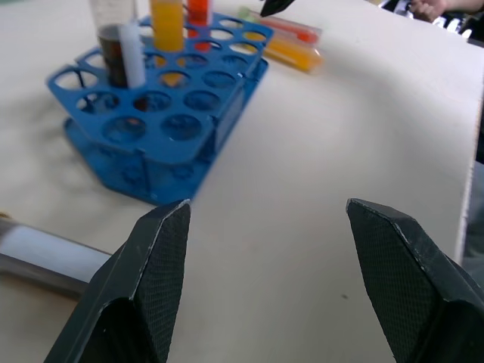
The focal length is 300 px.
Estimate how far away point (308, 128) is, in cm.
29.7
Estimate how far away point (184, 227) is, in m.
0.098
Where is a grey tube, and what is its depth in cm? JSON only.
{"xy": [45, 257], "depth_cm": 15.5}
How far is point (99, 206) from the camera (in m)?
0.206
